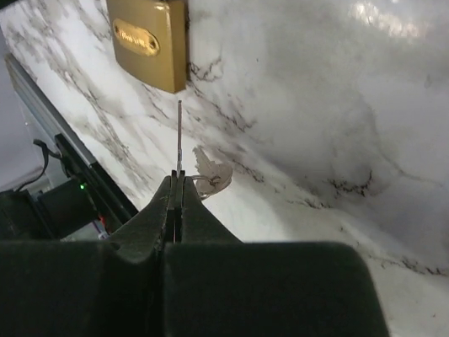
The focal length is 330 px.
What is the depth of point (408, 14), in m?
0.085
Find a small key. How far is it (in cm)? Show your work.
Location: (214, 179)
Opposite edges: (199, 172), (232, 171)
Size in the image = sqrt((232 - 199)**2 + (172 - 171)**2) = 33 px
Real size ~ 1.7 cm
Distance = focal length * real size / size in the image = 330 * 1.7 / 33 = 17.0 cm
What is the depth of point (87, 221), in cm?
42.1
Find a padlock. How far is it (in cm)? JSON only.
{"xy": [146, 18], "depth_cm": 15.1}
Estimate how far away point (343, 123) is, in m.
0.114
